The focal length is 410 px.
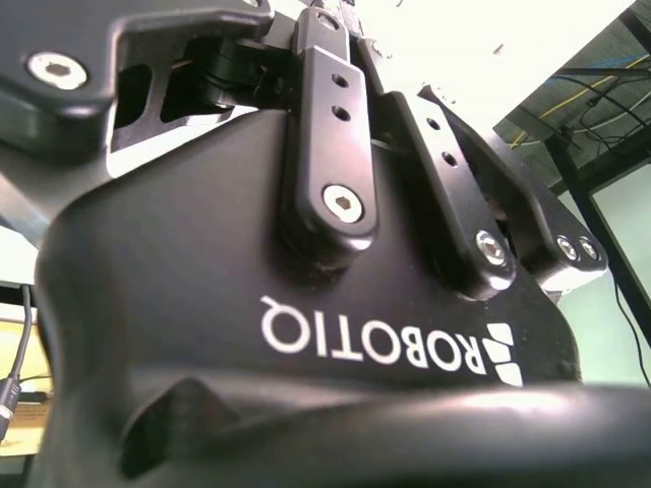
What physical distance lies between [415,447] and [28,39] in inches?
3.45

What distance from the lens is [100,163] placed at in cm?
7.7

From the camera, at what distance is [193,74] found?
0.398 feet

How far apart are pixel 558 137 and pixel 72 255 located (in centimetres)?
149.3

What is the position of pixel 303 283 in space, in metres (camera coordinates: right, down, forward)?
(-0.003, 0.007, 0.071)

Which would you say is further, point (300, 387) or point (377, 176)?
point (377, 176)

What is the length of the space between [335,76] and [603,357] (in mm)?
1515

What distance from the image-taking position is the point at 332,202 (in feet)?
0.246

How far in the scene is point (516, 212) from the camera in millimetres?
113

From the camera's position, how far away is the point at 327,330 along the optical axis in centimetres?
6.7

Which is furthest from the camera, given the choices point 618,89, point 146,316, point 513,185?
point 618,89

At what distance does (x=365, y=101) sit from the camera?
10.3cm

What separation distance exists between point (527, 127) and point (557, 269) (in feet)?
4.426

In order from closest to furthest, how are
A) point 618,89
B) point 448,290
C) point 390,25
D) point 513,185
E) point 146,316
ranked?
point 146,316 < point 448,290 < point 513,185 < point 390,25 < point 618,89

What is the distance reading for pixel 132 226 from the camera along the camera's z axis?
0.063 m

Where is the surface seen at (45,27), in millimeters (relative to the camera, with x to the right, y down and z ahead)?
(-49, -38, 70)

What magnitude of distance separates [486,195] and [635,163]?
1288 millimetres

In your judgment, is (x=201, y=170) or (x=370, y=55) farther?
(x=370, y=55)

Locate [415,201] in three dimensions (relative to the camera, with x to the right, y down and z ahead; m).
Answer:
(0.022, -0.010, 0.097)

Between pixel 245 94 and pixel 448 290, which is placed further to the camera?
pixel 245 94

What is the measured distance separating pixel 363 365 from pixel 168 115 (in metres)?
0.096

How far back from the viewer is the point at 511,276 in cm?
8.4

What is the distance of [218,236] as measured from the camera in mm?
69
